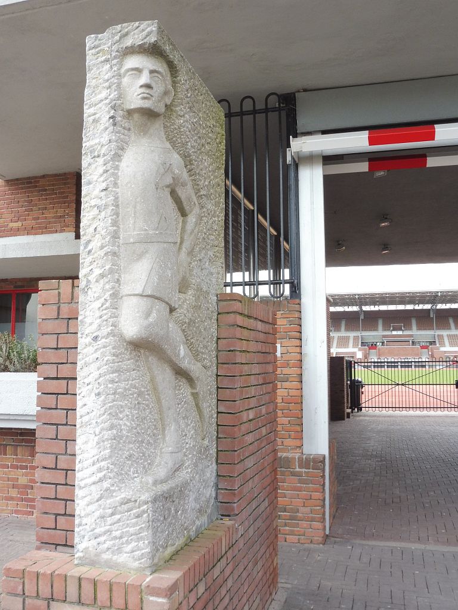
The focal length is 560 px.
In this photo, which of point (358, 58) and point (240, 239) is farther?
point (240, 239)

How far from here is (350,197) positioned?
10266 mm

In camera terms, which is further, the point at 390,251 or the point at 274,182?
the point at 390,251

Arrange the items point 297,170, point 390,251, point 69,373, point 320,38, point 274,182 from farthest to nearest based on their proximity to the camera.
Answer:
point 390,251 → point 274,182 → point 297,170 → point 320,38 → point 69,373

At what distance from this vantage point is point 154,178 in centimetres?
241

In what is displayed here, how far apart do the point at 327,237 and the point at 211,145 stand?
1065cm

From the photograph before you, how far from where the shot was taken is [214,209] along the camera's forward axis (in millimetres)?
3236

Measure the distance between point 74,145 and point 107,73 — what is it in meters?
5.76

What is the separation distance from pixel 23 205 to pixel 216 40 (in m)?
5.15

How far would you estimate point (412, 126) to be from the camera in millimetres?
5820

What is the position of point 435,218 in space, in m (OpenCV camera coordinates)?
(4.26, -1.79, 11.66)

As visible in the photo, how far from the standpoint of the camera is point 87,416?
2.29 metres

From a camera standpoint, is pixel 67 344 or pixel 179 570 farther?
pixel 67 344

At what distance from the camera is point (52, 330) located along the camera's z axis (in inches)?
110

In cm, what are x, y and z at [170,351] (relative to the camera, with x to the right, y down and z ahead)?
(-26, 20, 247)

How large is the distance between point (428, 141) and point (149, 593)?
16.4ft

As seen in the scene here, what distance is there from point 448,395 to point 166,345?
93.2 feet

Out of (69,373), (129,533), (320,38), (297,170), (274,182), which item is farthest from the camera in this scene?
(274,182)

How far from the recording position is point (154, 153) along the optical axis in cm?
247

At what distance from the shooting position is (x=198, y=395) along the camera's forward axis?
2818 mm

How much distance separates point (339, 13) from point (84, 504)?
429cm

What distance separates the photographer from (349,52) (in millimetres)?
5258

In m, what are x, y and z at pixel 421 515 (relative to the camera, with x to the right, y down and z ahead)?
(2.21, 2.41, 6.46)
